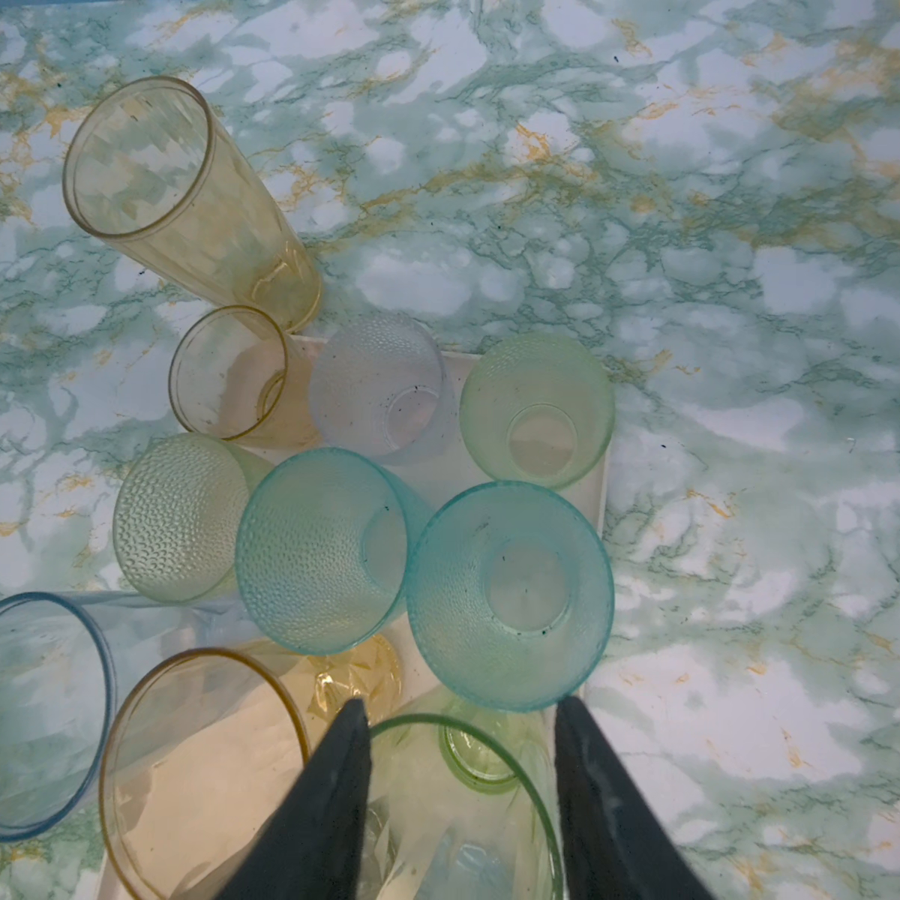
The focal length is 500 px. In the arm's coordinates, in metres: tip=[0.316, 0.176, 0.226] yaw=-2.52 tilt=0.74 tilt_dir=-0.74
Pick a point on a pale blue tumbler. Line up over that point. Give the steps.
Pale blue tumbler: pixel (511, 583)
Going straight down, the gripper lands at: (501, 648)
Gap right in the picture ≈ 0.004 m
Gap up in the picture ≈ 0.022 m
Picture right, in the arm's axes = (cos(yaw), sin(yaw)) = (cos(-2.52), sin(-2.52)) = (-0.813, -0.582)
Picture up, in the arm's axes = (-sin(yaw), cos(yaw)) = (0.582, -0.813)
Move = gap right * picture right + gap up * picture up = 0.004 * (-0.813, -0.582) + 0.022 * (0.582, -0.813) = (0.010, -0.020) m
New position = tip + move = (0.316, 0.176) + (0.010, -0.020) = (0.326, 0.156) m
Length of the move = sqrt(0.010^2 + (-0.020)^2) = 0.022 m
Lined up before the move (within 0.02 m)? 0.022 >= 0.02, so no
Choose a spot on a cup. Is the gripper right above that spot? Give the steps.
Cup: pixel (536, 401)
Going straight down, the gripper lands at: (501, 648)
Gap right in the picture ≈ 0.016 m
Gap up in the picture ≈ 0.099 m
Picture right, in the arm's axes = (cos(yaw), sin(yaw)) = (cos(-2.52), sin(-2.52)) = (-0.813, -0.582)
Picture up, in the arm's axes = (-sin(yaw), cos(yaw)) = (0.582, -0.813)
Move = gap right * picture right + gap up * picture up = 0.016 * (-0.813, -0.582) + 0.099 * (0.582, -0.813) = (0.045, -0.090) m
New position = tip + move = (0.316, 0.176) + (0.045, -0.090) = (0.361, 0.086) m
Length of the move = sqrt(0.045^2 + (-0.090)^2) = 0.101 m
Lined up (within 0.02 m)? 0.101 >= 0.02, so no
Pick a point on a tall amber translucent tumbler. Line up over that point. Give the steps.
Tall amber translucent tumbler: pixel (151, 185)
Going straight down, the gripper lands at: (501, 648)
Gap right in the picture ≈ -0.190 m
Gap up in the picture ≈ 0.221 m
Picture right, in the arm's axes = (cos(yaw), sin(yaw)) = (cos(-2.52), sin(-2.52)) = (-0.813, -0.582)
Picture up, in the arm's axes = (-sin(yaw), cos(yaw)) = (0.582, -0.813)
Move = gap right * picture right + gap up * picture up = -0.190 * (-0.813, -0.582) + 0.221 * (0.582, -0.813) = (0.283, -0.069) m
New position = tip + move = (0.316, 0.176) + (0.283, -0.069) = (0.599, 0.107) m
Length of the move = sqrt(0.283^2 + (-0.069)^2) = 0.291 m
Lined up before the move (within 0.02 m)? 0.291 >= 0.02, so no
